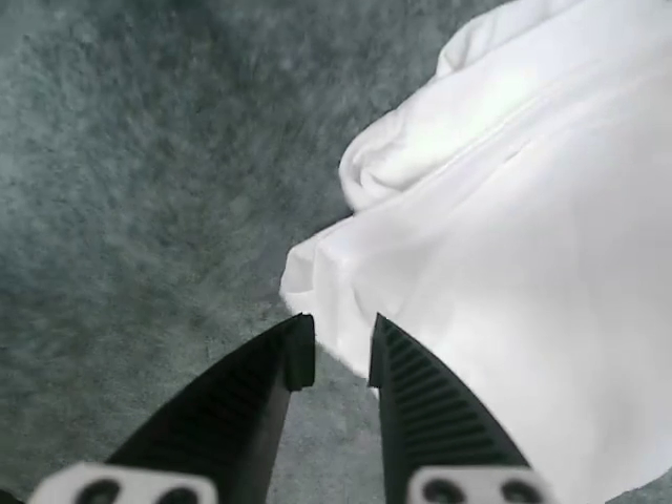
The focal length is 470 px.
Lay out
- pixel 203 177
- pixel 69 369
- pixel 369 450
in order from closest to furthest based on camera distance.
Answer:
1. pixel 203 177
2. pixel 69 369
3. pixel 369 450

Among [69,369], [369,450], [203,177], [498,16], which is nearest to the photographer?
[498,16]

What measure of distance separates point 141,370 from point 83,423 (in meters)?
0.04

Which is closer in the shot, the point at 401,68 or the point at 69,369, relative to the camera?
the point at 401,68

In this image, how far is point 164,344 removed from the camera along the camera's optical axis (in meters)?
0.20

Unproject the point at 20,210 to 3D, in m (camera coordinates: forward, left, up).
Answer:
(0.166, 0.114, 0.015)

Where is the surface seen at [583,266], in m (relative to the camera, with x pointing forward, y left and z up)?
(0.170, -0.085, -0.005)

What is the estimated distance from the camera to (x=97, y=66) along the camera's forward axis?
14.4 cm

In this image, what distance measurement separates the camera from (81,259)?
0.576 ft

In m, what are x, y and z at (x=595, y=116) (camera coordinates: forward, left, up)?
(0.146, -0.077, 0.042)

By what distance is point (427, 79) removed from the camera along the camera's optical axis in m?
0.14

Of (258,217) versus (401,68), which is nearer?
(401,68)

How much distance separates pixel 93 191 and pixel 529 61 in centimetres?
14.6

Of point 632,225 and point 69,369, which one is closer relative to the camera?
point 632,225

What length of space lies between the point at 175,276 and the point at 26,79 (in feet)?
0.26

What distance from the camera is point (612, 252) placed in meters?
0.17

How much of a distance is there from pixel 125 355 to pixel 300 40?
0.14m

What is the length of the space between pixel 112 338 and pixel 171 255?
1.91 inches

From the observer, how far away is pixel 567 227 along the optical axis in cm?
16.3

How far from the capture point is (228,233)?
17.0 cm

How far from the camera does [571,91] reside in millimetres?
140

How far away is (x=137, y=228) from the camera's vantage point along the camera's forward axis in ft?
0.56
